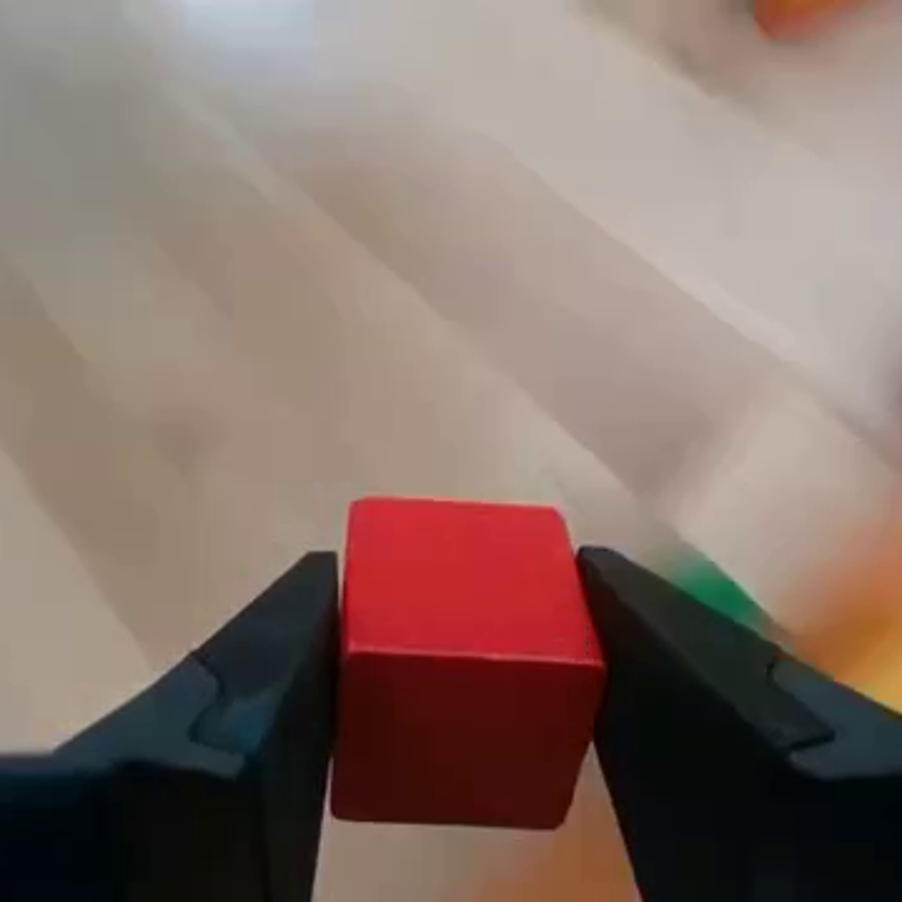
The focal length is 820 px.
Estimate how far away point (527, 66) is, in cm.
24.2
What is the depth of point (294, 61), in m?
0.28
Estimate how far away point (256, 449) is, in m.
0.26
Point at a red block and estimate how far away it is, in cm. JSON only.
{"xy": [474, 665], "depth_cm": 8.3}
